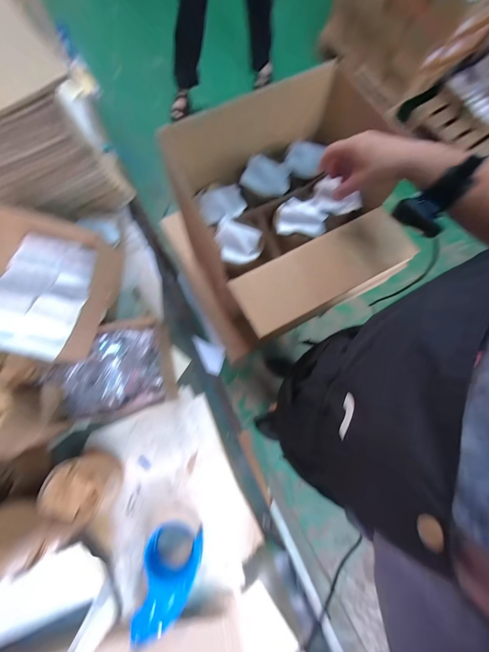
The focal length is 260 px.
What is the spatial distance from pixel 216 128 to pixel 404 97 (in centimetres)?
167.7

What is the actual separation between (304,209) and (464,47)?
6.089 feet

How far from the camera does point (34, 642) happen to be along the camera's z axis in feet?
1.31

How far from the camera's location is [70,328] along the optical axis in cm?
38.2

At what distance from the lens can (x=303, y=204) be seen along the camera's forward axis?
50.4 cm

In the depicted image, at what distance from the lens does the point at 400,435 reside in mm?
185

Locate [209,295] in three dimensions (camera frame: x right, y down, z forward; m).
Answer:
(-0.085, -0.076, 0.643)

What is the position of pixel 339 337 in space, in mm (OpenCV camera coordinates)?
(166, 20, 464)

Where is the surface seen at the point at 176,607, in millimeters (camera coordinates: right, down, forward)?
(-98, 406, 379)

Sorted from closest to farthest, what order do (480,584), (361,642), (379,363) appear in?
(480,584) < (379,363) < (361,642)

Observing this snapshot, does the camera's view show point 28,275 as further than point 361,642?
No

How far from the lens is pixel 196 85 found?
1.80 meters

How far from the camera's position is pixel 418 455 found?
0.17 m

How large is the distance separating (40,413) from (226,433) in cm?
30.3

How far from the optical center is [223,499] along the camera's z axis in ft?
1.52

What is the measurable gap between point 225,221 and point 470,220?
14.33 inches

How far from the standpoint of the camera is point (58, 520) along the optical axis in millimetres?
381

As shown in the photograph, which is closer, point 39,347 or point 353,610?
point 39,347

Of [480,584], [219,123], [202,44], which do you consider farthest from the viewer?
[202,44]

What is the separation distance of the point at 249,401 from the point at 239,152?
965 mm

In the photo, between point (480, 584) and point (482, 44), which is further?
point (482, 44)

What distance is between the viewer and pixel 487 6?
4.201 ft

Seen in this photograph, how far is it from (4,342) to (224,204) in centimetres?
40.9
